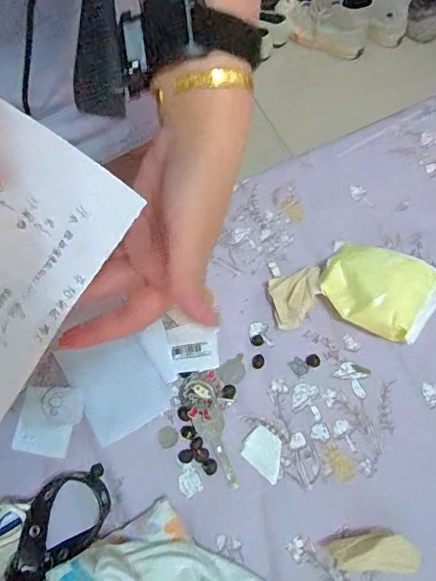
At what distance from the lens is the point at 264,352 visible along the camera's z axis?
1.506 feet

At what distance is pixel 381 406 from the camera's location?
43.8 cm

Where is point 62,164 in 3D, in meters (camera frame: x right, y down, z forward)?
(-0.076, -0.062, 0.231)

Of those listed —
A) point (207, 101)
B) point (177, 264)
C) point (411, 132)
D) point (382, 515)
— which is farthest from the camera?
point (411, 132)

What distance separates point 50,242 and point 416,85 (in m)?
1.415

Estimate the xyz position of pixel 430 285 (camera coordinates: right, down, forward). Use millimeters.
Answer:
(201, -5, 448)

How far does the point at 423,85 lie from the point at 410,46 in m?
0.118

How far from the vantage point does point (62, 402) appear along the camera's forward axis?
1.400 ft

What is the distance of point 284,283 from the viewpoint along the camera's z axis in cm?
47.4

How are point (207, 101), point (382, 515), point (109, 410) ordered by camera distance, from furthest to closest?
point (109, 410) > point (382, 515) > point (207, 101)

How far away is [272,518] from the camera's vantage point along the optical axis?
0.401m

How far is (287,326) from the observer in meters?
0.460

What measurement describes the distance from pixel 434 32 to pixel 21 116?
147.2 cm

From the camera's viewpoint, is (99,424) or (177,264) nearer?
(177,264)

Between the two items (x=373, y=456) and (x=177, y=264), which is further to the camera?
(x=373, y=456)

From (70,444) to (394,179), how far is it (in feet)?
1.481

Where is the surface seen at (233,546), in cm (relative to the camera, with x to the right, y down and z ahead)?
(1.3, 21.5, 39.4)

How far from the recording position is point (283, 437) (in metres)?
0.428

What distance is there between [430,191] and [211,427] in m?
0.362

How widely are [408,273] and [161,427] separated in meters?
0.271

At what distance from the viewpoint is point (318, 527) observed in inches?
15.64

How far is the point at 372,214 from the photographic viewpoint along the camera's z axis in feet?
1.724

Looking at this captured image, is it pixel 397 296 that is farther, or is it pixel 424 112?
pixel 424 112
